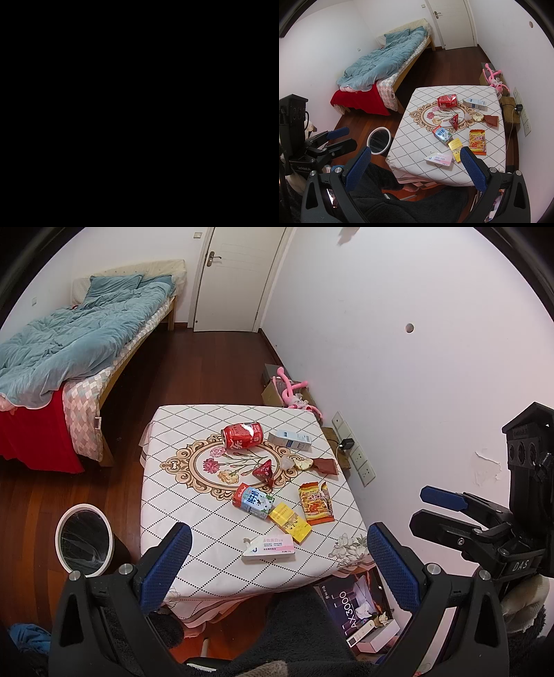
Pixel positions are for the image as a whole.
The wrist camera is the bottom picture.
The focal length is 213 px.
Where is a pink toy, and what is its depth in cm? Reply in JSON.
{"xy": [292, 395], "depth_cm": 134.8}
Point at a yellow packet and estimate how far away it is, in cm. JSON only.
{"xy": [290, 522], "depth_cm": 47.9}
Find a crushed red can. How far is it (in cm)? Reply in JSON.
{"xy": [242, 439], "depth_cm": 54.9}
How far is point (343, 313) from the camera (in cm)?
97.2
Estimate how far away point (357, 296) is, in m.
0.842
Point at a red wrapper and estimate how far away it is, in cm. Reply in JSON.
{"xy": [263, 470], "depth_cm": 53.0}
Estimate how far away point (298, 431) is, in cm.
70.6
